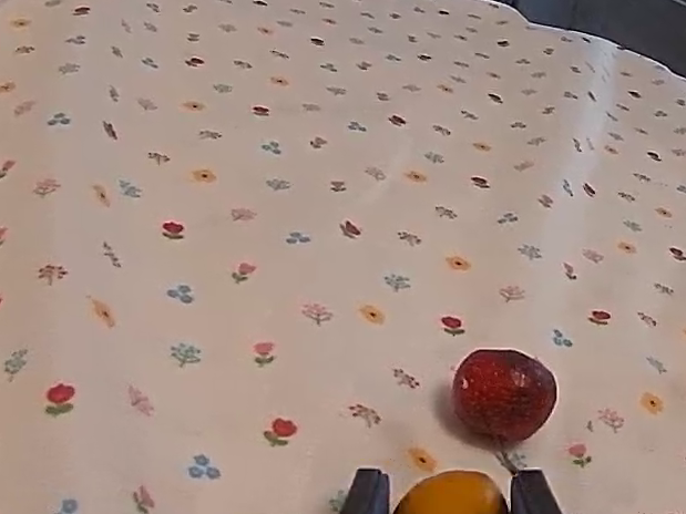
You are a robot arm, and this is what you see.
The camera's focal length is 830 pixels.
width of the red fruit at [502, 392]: 25 millimeters.
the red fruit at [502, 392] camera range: 196 millimeters.
